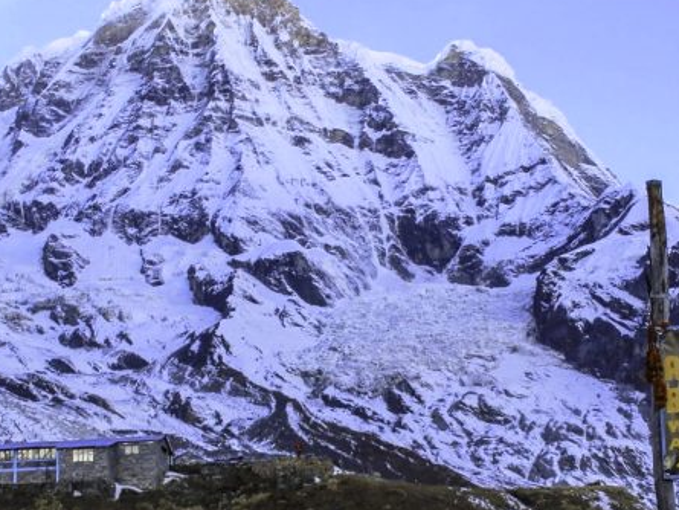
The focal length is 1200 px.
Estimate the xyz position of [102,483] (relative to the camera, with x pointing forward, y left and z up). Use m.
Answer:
(80.38, 15.68, -15.13)

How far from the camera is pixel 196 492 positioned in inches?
3088

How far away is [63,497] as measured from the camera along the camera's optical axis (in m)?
77.9

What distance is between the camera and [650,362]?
69.4ft

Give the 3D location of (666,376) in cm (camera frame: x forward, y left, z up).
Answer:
(2143, -587, -218)

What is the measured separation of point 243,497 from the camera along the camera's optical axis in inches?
2972

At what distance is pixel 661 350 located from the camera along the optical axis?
21550 millimetres

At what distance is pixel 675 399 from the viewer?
21.4m

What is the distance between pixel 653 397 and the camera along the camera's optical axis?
21.1m

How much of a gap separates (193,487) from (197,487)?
12.0 inches

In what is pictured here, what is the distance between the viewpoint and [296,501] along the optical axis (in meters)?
73.8

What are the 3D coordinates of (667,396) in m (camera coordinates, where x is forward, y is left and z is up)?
(21.35, -5.87, -2.53)

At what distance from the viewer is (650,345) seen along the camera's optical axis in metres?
21.4
